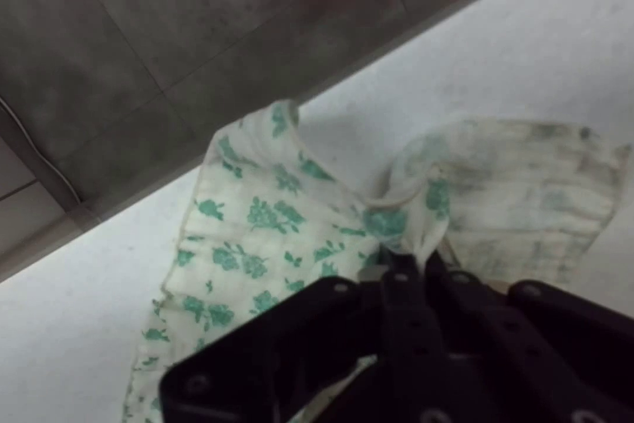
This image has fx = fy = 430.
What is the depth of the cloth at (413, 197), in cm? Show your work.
Real size ≈ 19.0 cm
Edges: (166, 279), (597, 136)
Size in the image = √((597 − 166)² + (279 − 136)²) = 454 px
Depth = focal length × real size ÷ size in the image = 430 × 19.0 ÷ 454 = 18.0 cm
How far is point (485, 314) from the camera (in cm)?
10.2
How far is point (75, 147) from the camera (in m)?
1.227
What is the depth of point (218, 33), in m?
1.034
